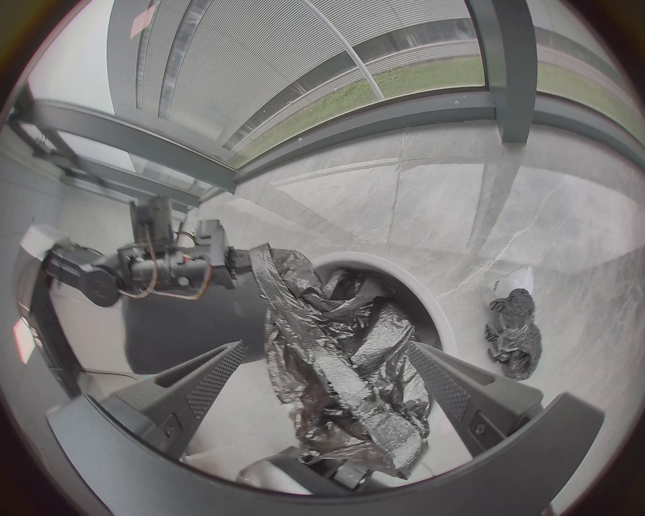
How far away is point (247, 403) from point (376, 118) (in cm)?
122.8

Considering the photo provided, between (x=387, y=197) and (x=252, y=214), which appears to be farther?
(x=252, y=214)

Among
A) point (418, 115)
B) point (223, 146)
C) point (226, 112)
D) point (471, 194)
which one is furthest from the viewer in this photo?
point (223, 146)

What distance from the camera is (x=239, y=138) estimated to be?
0.73m

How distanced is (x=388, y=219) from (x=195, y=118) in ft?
3.14

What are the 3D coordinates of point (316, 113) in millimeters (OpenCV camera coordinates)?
(-19, -525, 517)

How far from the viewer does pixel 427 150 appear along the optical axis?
35.5 centimetres

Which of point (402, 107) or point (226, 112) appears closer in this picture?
point (402, 107)

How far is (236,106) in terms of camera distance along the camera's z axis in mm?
501

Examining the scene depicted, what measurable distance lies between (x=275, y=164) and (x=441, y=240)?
81.9 cm

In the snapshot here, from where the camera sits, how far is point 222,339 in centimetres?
34.0

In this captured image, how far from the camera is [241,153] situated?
2.882ft

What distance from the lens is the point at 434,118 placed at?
0.33 metres

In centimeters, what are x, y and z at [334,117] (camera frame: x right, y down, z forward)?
(4.4, -51.1, 52.3)

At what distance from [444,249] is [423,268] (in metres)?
0.06

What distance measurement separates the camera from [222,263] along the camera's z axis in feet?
0.59

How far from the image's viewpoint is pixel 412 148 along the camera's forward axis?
38.3cm

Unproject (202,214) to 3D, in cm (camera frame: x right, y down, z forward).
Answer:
(-142.4, -52.1, 178.9)

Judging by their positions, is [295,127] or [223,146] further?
[223,146]

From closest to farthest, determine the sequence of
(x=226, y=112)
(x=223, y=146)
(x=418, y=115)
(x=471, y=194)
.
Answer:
(x=471, y=194)
(x=418, y=115)
(x=226, y=112)
(x=223, y=146)

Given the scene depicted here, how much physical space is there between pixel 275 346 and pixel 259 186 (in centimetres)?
88.3

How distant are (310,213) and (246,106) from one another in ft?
1.66

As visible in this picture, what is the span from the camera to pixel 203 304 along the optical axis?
32.3 centimetres
